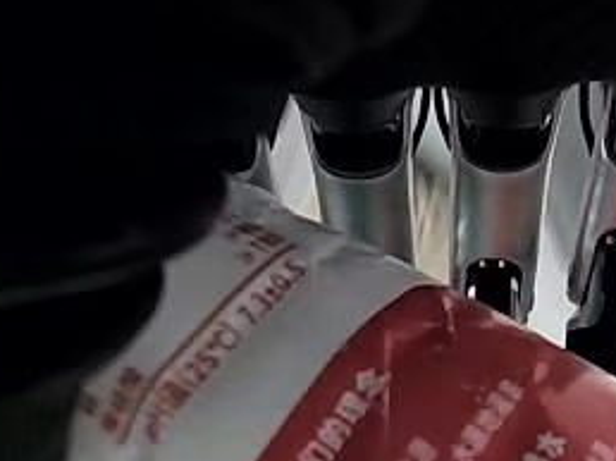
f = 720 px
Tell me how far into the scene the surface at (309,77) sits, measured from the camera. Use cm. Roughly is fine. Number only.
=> 6
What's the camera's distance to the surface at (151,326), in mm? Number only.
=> 81
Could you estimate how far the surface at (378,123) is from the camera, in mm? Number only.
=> 128
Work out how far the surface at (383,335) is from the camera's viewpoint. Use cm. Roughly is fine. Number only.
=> 8
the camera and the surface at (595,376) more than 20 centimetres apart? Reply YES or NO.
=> NO.
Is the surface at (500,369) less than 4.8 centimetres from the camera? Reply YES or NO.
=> NO.
